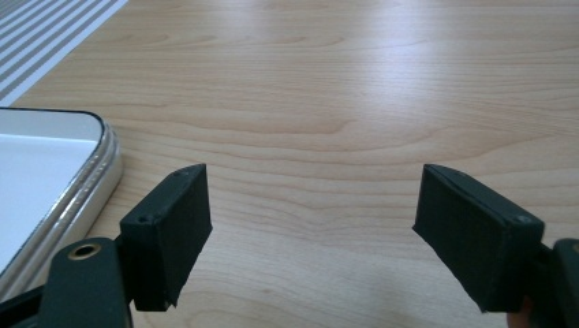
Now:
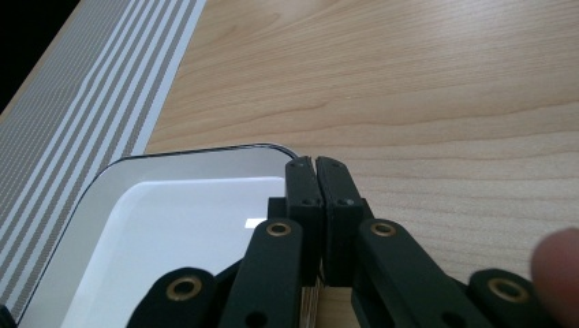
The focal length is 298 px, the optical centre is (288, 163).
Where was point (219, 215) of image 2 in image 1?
[43, 166]
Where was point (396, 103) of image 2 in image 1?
[210, 114]
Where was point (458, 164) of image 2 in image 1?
[226, 157]
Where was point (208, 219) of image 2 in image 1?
[32, 168]
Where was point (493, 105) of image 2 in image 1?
[262, 126]
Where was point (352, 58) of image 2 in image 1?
[199, 79]
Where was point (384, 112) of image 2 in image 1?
[200, 118]
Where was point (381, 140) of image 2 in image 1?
[189, 135]
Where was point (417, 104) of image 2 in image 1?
[222, 117]
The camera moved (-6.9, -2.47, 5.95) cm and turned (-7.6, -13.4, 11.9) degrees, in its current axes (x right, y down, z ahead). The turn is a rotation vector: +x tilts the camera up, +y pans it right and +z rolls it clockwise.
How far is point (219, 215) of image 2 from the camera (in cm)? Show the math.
Match in image 1: (43, 166)
Lens distortion: small
Corrected for the turn = (43, 166) rotated by (7.6, 13.4, -11.9) degrees = (144, 166)
Parallax in x = 144 - 219 = -75 px
Pixels from centre = 144 - 288 = -144 px
Depth = (focal length * move right - pixels from centre * move ahead) / parallax = (298 * (-6.9) - (-144) * 5.95) / (-75) = (-2056.2 - (-856.8)) / (-75) = -1199.4 / (-75) = 16.0 cm
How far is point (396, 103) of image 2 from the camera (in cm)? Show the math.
Match in image 1: (210, 114)
Lens distortion: small
Corrected for the turn = (210, 114) rotated by (7.6, 13.4, -11.9) degrees = (268, 85)
Parallax in x = 268 - 396 = -128 px
Pixels from centre = 268 - 288 = -20 px
Depth = (focal length * move right - pixels from centre * move ahead) / parallax = (298 * (-6.9) - (-20) * 5.95) / (-128) = (-2056.2 - (-119)) / (-128) = -1937.2 / (-128) = 15.1 cm
